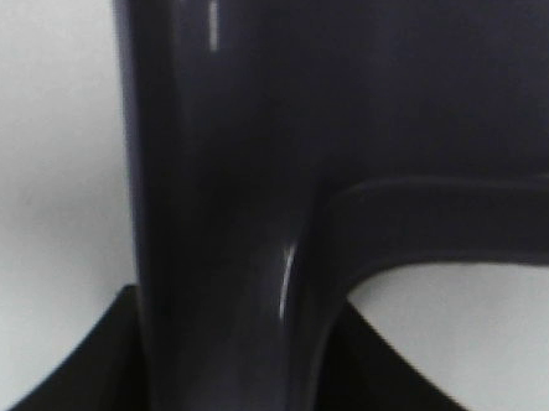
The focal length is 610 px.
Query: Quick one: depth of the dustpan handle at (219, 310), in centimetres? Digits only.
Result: 11.5
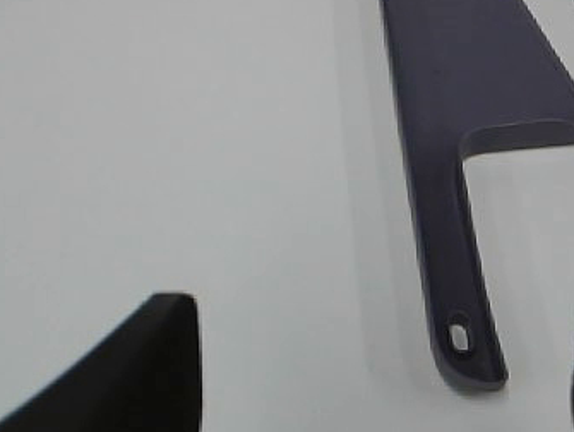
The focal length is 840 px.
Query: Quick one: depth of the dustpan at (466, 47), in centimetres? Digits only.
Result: 49.4
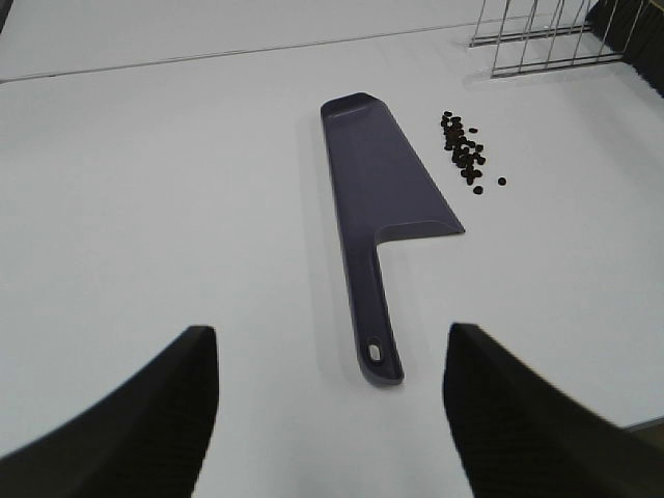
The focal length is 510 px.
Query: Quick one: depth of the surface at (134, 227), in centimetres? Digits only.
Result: 48.5
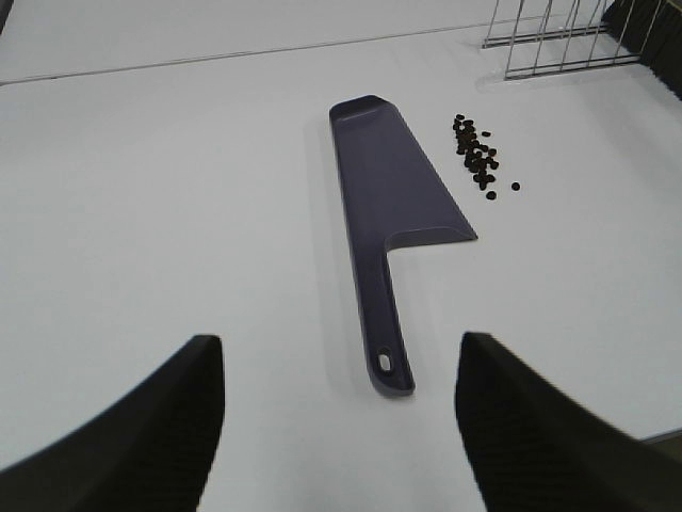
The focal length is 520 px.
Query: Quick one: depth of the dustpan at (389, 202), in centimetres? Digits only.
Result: 49.3
